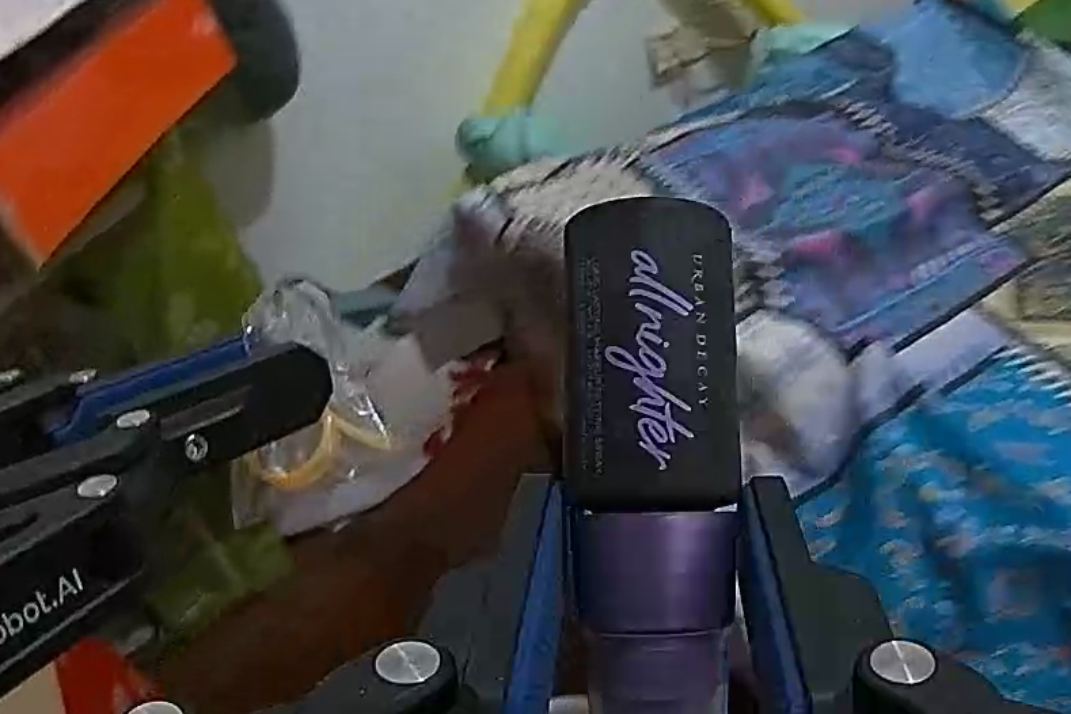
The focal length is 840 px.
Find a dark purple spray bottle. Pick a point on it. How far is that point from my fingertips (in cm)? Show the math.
Where the fingertips would meet: at (644, 530), depth ≈ 12.9 cm
Dark purple spray bottle: at (652, 359), depth ≈ 11.1 cm
Ahead = object depth − fingertip depth = 11.1 − 12.9 = -1.8 cm
Right of the fingertips ≈ 0.1 cm
Down from the fingertips ≈ -2.9 cm
Distance = √(ahead² + right² + down²) = √((-1.8)² + 0.1² + (-2.9)²) = 3.4 cm
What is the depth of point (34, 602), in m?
0.09
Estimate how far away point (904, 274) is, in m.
0.55
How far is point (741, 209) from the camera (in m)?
0.58
